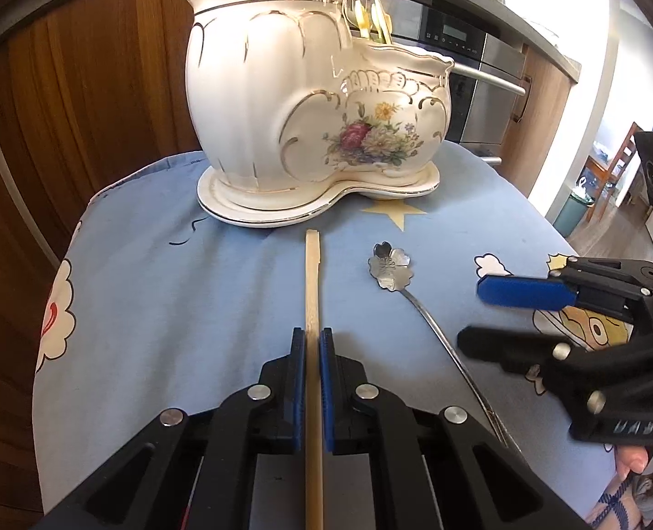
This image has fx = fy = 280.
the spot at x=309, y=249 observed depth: 16.1 centimetres
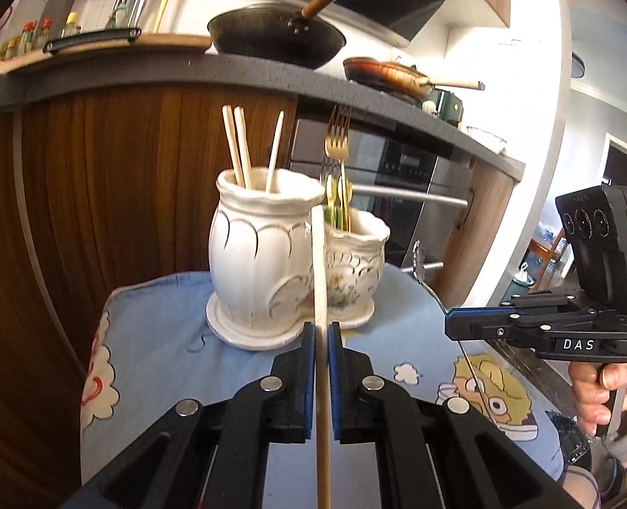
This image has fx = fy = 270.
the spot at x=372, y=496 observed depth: 12.8 centimetres
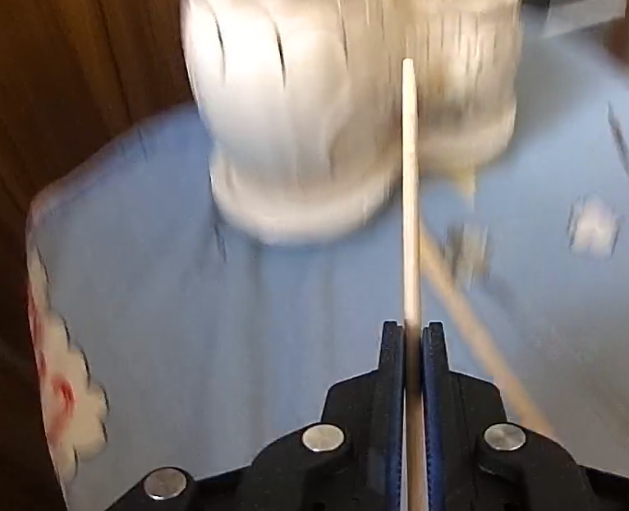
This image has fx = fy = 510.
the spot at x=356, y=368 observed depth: 22.2 centimetres
